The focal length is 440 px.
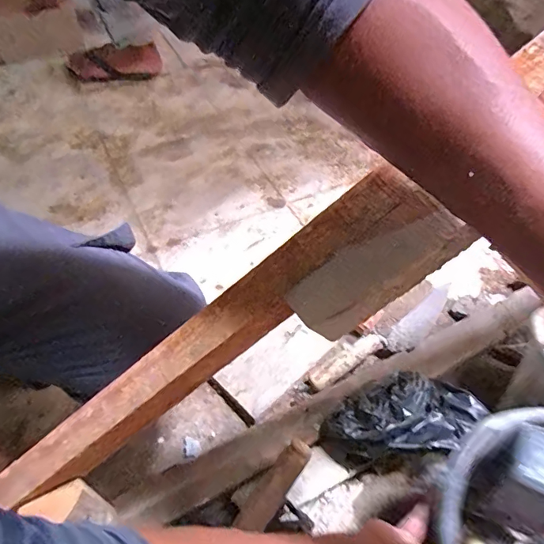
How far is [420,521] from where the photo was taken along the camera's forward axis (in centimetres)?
44.8

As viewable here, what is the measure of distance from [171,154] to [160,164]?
43 mm

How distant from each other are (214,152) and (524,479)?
85.6 centimetres

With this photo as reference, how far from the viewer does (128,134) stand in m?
1.047

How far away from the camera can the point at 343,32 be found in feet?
0.668

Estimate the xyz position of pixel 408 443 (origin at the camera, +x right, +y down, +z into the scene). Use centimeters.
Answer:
(17.1, 21.5, 55.7)

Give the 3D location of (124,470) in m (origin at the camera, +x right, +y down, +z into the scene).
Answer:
(-0.203, 0.272, 0.611)

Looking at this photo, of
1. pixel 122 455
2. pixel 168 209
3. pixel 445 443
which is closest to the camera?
pixel 445 443

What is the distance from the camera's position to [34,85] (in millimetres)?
1147

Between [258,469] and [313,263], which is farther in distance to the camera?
[258,469]

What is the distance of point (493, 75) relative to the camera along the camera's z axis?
0.638ft

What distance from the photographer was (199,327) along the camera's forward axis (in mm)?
340

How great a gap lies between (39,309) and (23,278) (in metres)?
0.034

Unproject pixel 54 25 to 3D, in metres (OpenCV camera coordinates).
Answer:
(-0.602, -0.681, 1.229)

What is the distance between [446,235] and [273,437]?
0.421 meters

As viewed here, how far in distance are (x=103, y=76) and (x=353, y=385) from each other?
101.4 centimetres

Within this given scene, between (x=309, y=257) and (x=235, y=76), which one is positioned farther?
(x=235, y=76)

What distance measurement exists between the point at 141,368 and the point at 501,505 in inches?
17.65

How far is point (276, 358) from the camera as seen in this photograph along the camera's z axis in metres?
0.716

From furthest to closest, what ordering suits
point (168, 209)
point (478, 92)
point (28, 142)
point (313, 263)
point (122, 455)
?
1. point (28, 142)
2. point (168, 209)
3. point (122, 455)
4. point (313, 263)
5. point (478, 92)

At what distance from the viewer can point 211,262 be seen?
2.888 ft

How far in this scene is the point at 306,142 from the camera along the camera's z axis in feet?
3.457

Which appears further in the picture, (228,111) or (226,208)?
(228,111)
